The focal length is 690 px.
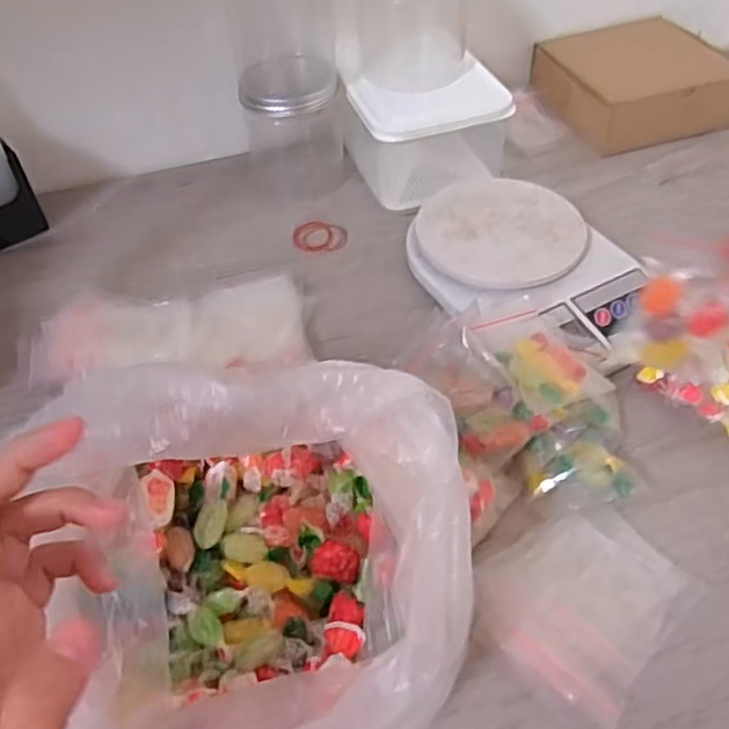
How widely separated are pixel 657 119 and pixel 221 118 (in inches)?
17.55

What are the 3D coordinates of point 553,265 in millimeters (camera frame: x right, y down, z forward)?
(143, -75, 523)

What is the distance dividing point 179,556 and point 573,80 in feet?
1.93

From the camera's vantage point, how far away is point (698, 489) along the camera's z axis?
43.2 cm

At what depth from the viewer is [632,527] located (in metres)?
0.41

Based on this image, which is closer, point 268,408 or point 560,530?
point 268,408

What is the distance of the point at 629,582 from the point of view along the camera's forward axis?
38.8cm

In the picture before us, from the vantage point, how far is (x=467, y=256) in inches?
21.03

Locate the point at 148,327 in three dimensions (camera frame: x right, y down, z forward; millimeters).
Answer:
(-164, -29, 527)

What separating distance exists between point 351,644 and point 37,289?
397mm

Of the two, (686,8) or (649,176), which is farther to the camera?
(686,8)

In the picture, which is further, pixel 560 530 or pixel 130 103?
pixel 130 103

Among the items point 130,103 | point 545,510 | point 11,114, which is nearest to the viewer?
point 545,510

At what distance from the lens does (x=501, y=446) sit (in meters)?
0.41

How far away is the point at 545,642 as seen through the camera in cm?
36.2

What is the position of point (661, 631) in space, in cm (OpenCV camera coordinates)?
(15.4, 13.7, 37.0)

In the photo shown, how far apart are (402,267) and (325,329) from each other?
9.5cm

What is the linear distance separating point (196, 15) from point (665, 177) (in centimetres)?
49.0

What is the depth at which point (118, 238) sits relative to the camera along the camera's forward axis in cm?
62.0

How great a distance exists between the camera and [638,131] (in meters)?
0.67

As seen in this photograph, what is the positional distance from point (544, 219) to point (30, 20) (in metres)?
0.49

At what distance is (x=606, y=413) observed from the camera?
446mm

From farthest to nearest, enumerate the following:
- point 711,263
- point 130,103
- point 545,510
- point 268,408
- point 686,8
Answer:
point 686,8 → point 130,103 → point 545,510 → point 268,408 → point 711,263
